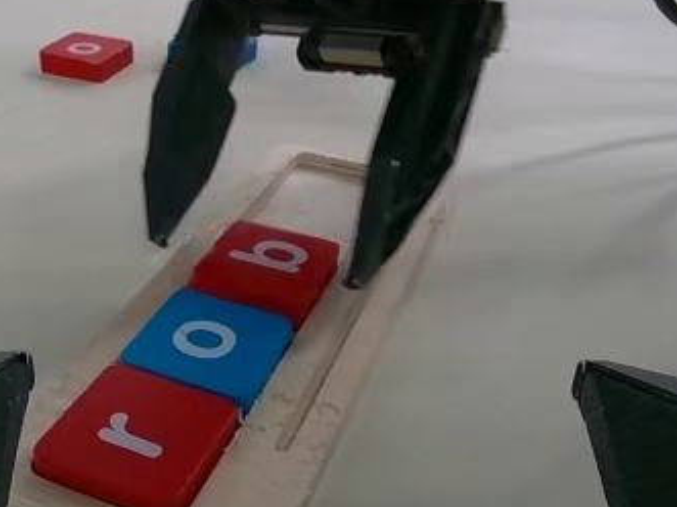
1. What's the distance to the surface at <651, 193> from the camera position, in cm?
28.6 centimetres
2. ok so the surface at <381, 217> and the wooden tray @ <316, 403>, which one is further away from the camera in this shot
The surface at <381, 217>
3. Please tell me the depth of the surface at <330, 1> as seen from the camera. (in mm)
206 millimetres
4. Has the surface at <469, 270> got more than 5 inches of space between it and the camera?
Yep
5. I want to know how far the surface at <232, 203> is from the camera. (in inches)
8.4 inches
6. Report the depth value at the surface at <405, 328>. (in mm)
202 millimetres
